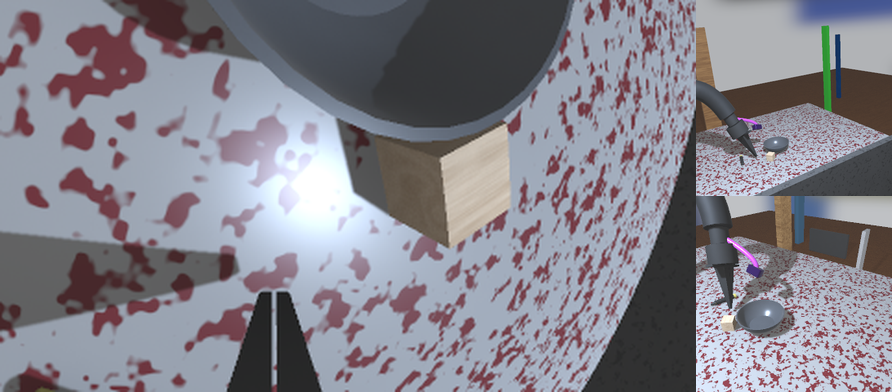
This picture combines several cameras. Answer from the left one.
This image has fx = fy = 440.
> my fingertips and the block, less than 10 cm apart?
yes
